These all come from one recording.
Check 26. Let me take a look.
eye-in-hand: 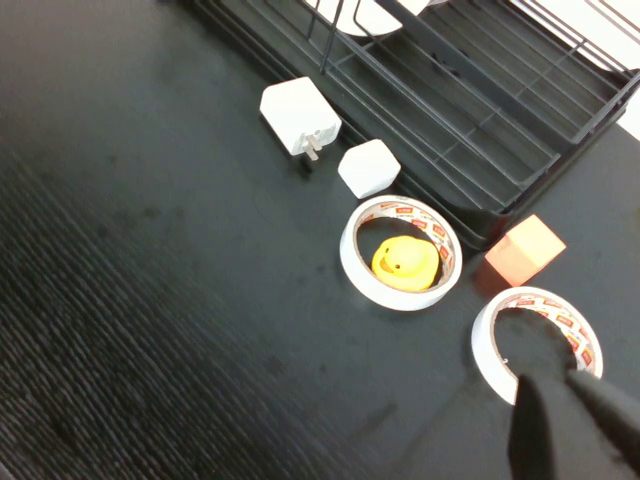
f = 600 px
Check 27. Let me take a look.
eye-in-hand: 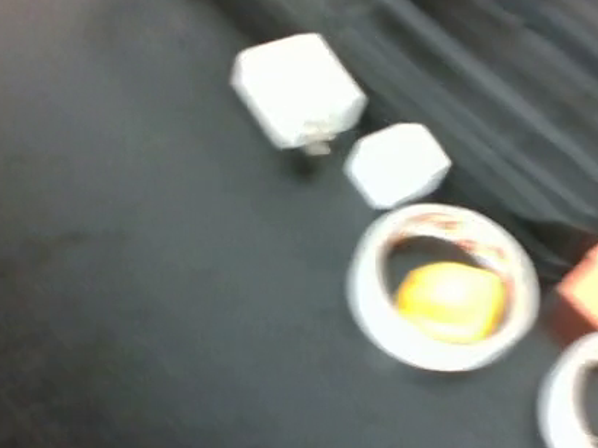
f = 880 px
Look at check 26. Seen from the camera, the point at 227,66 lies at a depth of 20.6 inches.
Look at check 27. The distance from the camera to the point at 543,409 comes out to 17.1 inches.
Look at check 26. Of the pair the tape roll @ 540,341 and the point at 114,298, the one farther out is the tape roll @ 540,341.
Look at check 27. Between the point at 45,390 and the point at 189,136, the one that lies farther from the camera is the point at 189,136.
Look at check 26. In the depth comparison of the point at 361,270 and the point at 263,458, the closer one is the point at 263,458.
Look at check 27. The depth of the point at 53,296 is 16.5 inches.
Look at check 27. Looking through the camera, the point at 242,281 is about 17.5 inches away.
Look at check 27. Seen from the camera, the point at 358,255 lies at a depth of 18.4 inches.
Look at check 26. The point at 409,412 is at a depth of 16.1 inches.
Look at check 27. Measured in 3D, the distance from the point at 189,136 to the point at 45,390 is 6.4 inches.
